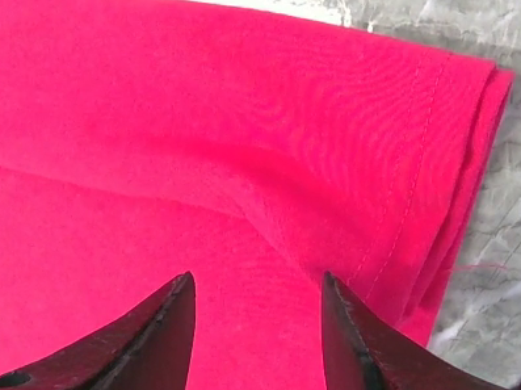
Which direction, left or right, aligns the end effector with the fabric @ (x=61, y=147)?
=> Left
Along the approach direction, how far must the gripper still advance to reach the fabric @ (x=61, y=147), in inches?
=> About 3.3 in
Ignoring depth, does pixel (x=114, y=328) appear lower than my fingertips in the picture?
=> Yes
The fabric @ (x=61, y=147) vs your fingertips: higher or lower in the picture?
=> Higher
